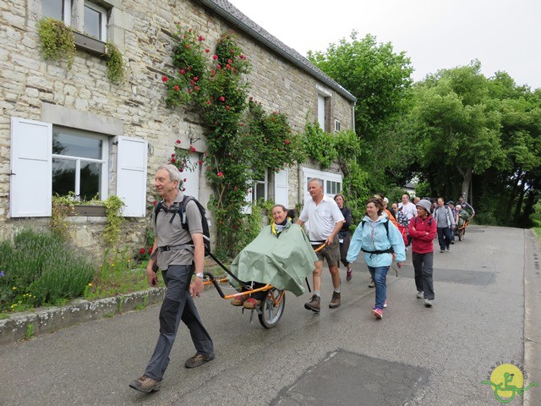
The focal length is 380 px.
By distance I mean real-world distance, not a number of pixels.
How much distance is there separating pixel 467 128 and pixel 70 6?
2891 cm

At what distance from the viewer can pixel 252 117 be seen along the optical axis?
11.1 metres

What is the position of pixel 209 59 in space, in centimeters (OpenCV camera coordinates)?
(-159, -372, 982)

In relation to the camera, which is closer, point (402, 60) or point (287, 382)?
point (287, 382)

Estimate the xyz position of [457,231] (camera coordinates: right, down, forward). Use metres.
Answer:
(8.13, 1.23, 16.41)

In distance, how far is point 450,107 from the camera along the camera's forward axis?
28.2m

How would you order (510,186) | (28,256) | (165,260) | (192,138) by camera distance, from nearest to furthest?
(165,260)
(28,256)
(192,138)
(510,186)

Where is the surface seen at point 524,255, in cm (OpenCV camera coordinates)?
(842, 172, 1253)

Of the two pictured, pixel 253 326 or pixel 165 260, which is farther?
pixel 253 326

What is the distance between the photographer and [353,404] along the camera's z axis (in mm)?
3084

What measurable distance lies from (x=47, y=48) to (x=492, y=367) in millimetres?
7829

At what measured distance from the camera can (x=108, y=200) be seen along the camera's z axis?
7395 millimetres

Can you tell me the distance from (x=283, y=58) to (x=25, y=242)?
1008 cm

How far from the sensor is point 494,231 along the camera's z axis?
22.0 meters

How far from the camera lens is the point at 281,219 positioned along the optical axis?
4988 millimetres

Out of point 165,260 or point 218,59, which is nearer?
point 165,260

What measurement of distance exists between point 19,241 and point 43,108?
2.36 m

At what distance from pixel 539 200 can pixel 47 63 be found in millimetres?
46406

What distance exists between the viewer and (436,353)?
413 centimetres

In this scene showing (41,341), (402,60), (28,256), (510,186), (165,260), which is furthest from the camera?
(510,186)

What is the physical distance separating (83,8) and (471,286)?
924cm

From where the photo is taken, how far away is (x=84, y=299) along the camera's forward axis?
201 inches

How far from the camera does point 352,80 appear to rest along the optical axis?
24.0 m
